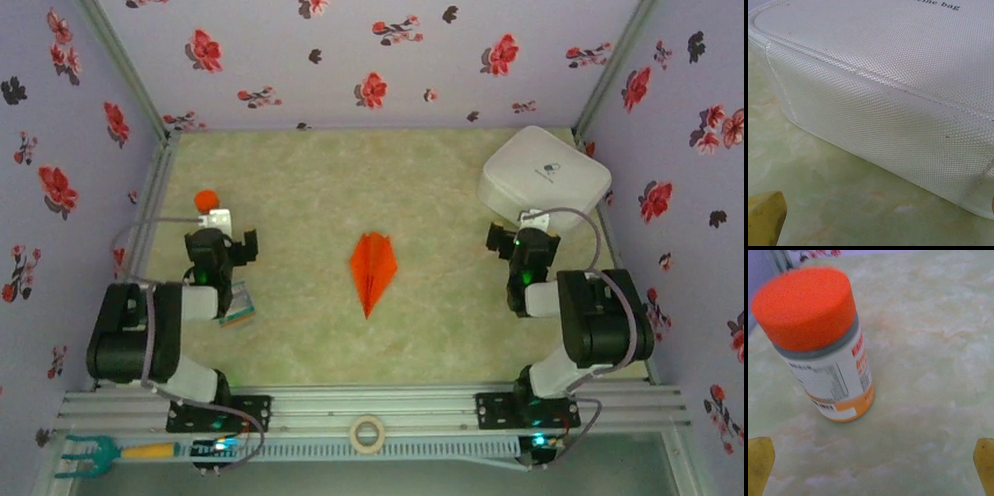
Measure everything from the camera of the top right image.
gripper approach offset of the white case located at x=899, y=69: 0.04 m
